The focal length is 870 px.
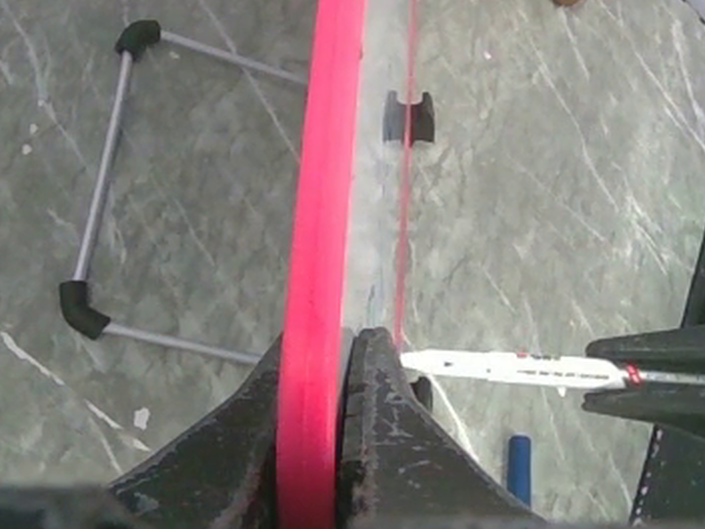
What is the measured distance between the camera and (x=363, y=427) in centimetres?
9.8

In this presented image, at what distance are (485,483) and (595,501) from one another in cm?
41.8

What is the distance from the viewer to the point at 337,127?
0.103m

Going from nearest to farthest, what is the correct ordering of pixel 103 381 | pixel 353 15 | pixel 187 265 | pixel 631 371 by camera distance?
pixel 353 15
pixel 631 371
pixel 103 381
pixel 187 265

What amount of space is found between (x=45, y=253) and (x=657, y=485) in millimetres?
361

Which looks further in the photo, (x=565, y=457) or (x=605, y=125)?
(x=605, y=125)

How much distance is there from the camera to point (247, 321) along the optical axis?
1.273 ft

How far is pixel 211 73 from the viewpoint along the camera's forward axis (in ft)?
1.385

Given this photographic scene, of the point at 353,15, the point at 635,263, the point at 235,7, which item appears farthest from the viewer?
the point at 635,263

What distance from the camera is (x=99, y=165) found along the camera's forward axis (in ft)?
1.222

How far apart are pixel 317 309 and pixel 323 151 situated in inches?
0.75

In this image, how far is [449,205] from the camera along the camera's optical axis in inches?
19.10

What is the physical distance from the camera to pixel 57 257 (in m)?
0.349

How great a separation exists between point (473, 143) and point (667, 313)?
0.179 meters

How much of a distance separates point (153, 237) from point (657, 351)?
0.700 ft

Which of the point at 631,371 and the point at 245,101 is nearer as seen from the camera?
the point at 631,371

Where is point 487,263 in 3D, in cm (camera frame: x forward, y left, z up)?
(48.7, -7.6, 0.1)

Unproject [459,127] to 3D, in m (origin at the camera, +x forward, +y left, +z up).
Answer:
(0.513, -0.064, 0.082)

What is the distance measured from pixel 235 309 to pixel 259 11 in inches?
6.58

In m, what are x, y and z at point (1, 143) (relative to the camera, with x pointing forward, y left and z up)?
(0.352, 0.143, 0.049)

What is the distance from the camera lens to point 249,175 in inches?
16.29

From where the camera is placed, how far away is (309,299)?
0.098 meters

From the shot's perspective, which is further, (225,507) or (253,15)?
(253,15)
